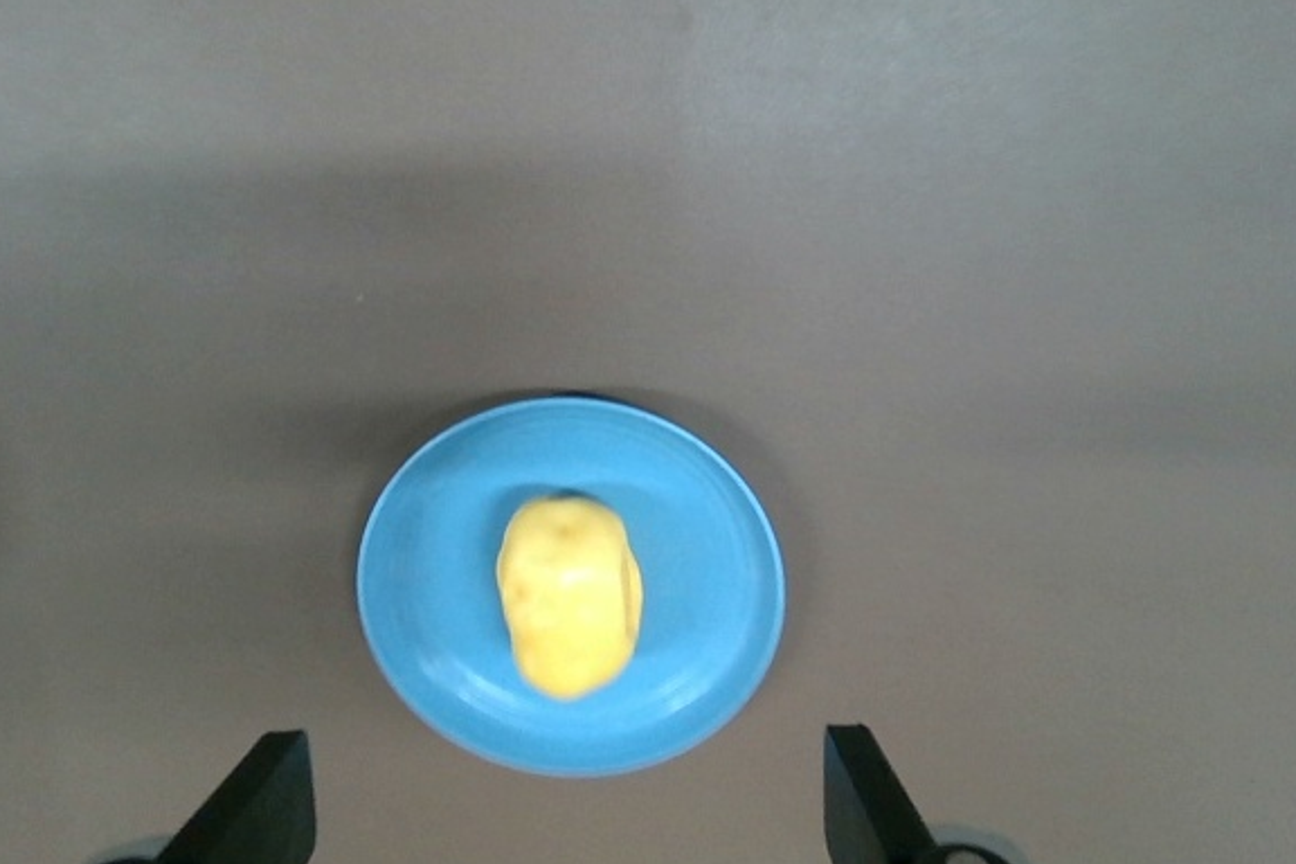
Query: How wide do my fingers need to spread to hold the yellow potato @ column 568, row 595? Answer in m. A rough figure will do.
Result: 0.06 metres
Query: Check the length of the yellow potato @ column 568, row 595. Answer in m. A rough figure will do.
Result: 0.09 metres
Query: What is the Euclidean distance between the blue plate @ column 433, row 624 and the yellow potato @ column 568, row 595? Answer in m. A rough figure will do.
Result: 0.10 metres
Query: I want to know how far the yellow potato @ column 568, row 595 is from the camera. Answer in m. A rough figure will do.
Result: 0.38 metres
